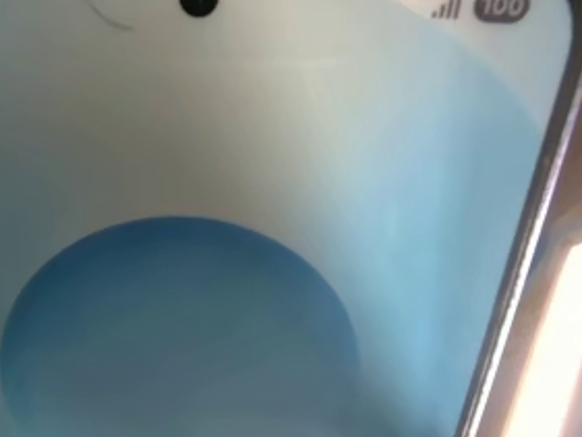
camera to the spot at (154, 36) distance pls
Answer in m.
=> Maybe 0.062m.
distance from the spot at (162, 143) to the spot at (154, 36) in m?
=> Around 0.010m.
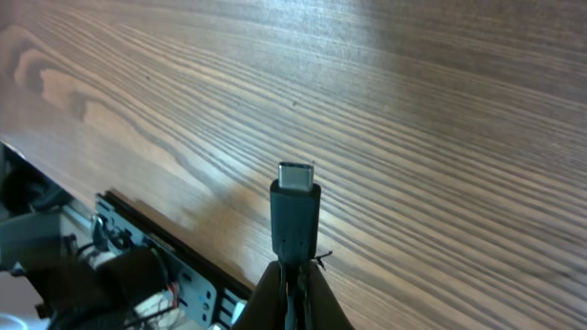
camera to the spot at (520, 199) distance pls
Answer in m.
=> Maybe 0.204m.
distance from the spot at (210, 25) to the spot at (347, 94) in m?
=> Around 0.158m.
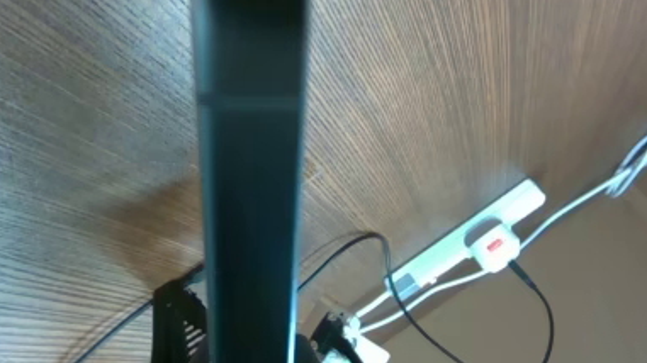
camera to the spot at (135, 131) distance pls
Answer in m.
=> Maybe 0.226m.
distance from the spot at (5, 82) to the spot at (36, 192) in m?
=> Around 0.063m.
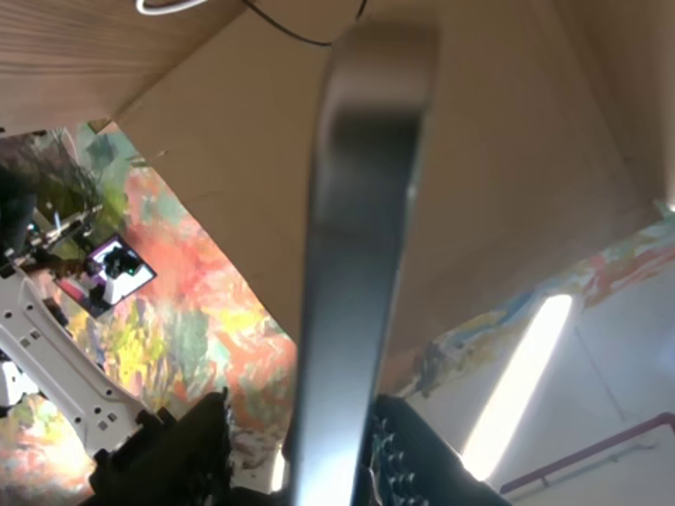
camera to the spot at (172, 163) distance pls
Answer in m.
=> Maybe 0.903m.
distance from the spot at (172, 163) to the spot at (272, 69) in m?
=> Around 0.273m.
